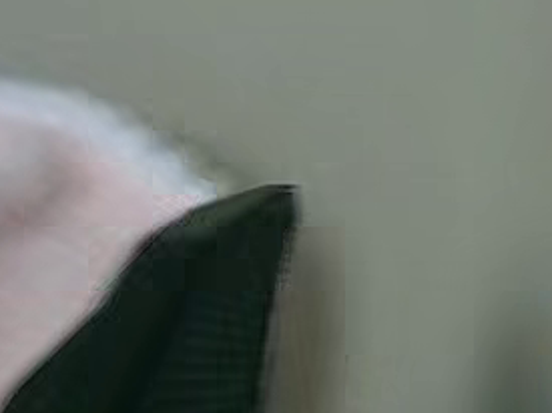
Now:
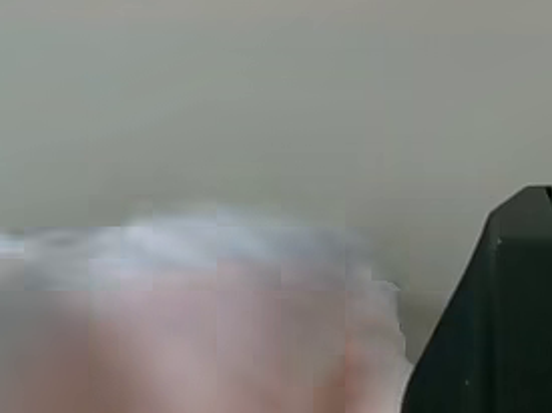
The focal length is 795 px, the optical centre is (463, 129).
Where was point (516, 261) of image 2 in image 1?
on the gripper
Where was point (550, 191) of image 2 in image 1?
on the gripper
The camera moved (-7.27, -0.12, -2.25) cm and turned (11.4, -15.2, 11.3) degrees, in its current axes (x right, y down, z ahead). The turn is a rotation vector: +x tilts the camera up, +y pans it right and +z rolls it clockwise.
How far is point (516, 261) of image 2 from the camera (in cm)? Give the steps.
Match in image 1: it moves with the camera, so can't triangulate
Estimated depth ≈ 7.3 cm
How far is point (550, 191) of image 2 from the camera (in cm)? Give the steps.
Match in image 1: it moves with the camera, so can't triangulate
Estimated depth ≈ 8.9 cm
